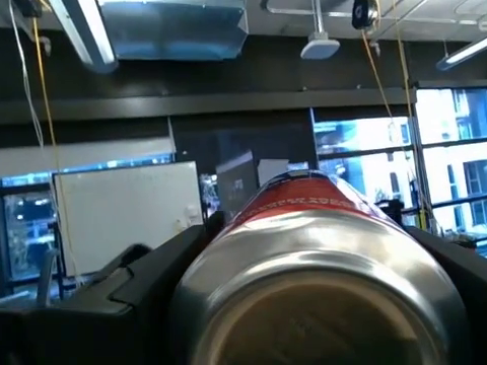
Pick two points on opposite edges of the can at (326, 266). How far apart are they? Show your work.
Physical size ≈ 5.4 cm
Endpoints: (188, 268), (440, 266)
Size in pixels = sqrt((440 - 188)^2 + (268 - 266)^2) = 252 px
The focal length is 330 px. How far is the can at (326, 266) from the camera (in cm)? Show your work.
Distance = focal length * physical size / size in pixels = 330 * 5.4 / 252 = 7.1 cm
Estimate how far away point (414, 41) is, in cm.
399.5
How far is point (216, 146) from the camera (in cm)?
332.8
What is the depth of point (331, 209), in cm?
7.9
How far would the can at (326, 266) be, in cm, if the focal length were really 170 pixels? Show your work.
Distance = focal length * physical size / size in pixels = 170 * 5.4 / 252 = 3.6 cm
